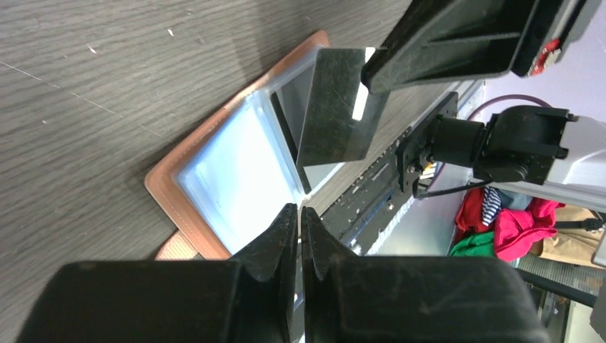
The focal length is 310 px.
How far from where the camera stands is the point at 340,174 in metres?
0.287

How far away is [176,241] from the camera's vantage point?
168mm

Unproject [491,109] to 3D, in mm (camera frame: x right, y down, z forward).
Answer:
(395, -134, 642)

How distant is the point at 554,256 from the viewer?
123.0 centimetres

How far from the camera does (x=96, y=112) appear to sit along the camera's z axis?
12.6 cm

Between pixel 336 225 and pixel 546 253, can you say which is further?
pixel 546 253

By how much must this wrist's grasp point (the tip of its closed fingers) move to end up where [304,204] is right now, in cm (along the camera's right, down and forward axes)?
(0.4, 0.7, 10.4)

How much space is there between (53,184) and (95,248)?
0.035 metres

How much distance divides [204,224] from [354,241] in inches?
8.15

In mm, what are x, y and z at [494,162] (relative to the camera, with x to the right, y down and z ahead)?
(225, -13, 360)

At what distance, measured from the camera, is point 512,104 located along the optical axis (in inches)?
24.31

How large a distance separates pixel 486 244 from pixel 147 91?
81.8 centimetres

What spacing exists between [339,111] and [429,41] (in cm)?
6.0

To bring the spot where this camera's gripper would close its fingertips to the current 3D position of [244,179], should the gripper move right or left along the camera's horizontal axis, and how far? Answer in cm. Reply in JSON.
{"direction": "left", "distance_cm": 3.2}

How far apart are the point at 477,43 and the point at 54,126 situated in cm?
20.6

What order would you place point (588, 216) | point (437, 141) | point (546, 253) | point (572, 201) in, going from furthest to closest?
point (546, 253) > point (588, 216) > point (572, 201) > point (437, 141)

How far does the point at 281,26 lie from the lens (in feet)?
0.624

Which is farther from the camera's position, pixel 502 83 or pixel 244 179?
pixel 502 83

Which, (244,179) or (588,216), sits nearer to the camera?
(244,179)

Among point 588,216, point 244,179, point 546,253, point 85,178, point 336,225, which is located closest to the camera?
point 85,178

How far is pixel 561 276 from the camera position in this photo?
14.435 feet

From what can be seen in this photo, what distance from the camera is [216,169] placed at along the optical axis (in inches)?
6.43

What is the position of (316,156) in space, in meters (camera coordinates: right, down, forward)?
(0.009, -0.012, 0.205)

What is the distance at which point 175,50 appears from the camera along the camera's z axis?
14.5 centimetres

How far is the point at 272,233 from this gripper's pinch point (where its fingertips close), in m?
0.047

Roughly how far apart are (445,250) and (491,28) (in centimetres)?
67.0

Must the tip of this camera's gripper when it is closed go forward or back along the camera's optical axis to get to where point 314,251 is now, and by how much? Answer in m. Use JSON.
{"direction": "back", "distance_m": 0.063}
